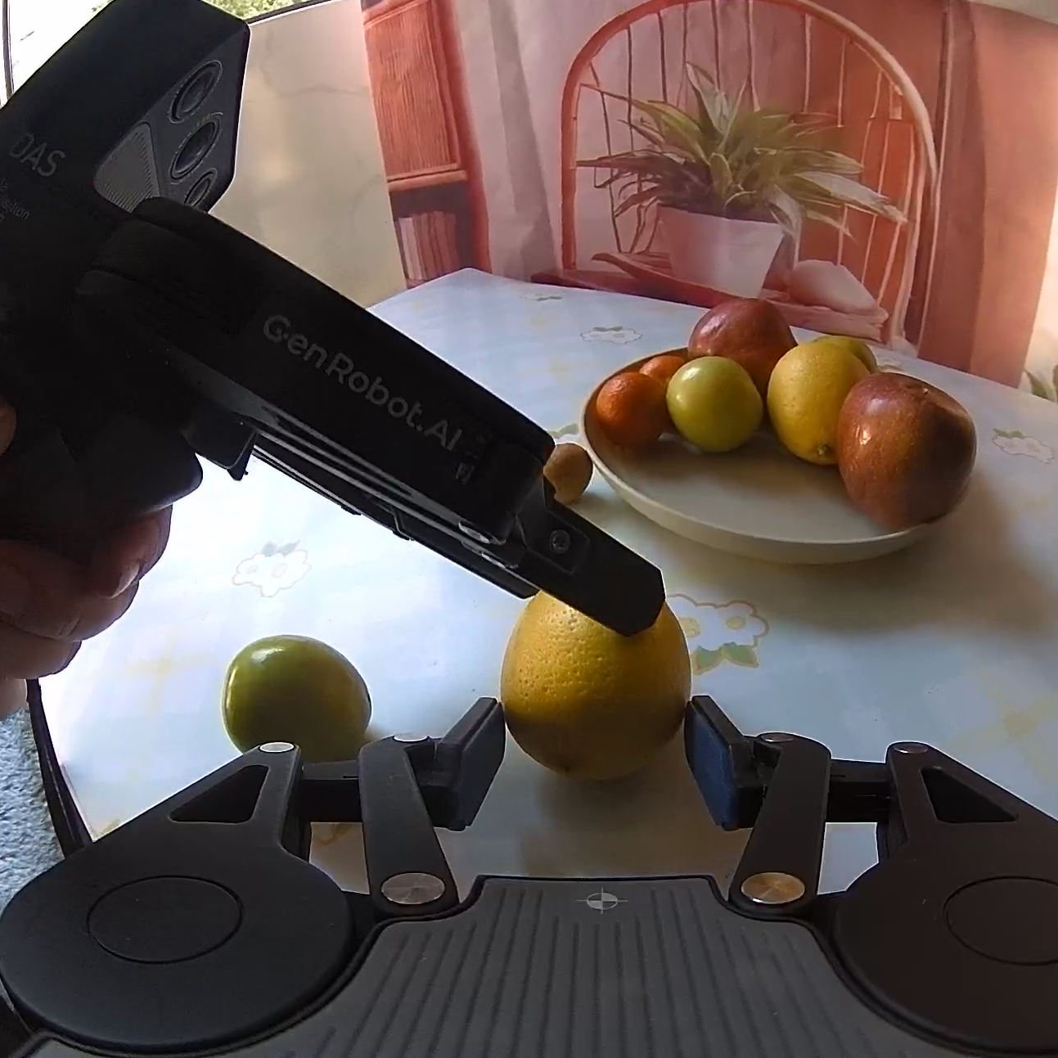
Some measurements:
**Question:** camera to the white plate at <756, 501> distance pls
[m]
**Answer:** About 0.271 meters.

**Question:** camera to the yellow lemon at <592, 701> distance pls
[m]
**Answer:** About 0.122 meters.

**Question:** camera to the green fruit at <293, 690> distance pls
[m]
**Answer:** About 0.162 meters.

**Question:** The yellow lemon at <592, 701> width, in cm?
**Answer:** About 4.2 centimeters.

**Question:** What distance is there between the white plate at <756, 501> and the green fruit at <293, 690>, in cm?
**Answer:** About 20.6 centimeters.

